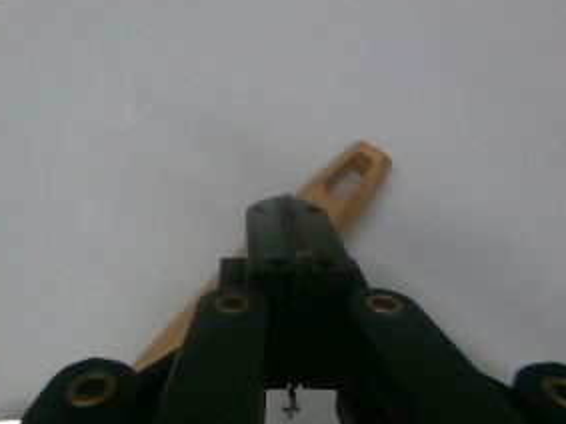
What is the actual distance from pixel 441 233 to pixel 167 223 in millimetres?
98

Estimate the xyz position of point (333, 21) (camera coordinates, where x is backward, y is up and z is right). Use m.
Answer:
(-0.203, 0.088, 0.022)

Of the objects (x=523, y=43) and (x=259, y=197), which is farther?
(x=523, y=43)

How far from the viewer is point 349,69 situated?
0.190 m

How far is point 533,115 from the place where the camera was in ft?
0.596

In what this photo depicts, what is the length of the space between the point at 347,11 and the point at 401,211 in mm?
104

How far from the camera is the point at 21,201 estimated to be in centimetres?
15.8

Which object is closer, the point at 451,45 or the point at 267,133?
the point at 267,133

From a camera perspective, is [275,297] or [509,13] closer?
[275,297]

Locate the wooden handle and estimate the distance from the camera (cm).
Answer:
(337,187), 15.3 cm

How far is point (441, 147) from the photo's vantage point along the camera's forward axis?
174mm

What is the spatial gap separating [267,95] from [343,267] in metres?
0.120

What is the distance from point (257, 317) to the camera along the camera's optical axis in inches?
2.73

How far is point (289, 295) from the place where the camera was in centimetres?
8.0

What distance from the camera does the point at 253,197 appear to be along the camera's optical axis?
0.533ft

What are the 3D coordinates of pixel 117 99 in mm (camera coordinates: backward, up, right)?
(-181, 49, -71)

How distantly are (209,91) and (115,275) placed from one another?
8.7 cm

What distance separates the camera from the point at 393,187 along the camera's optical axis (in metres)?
0.166
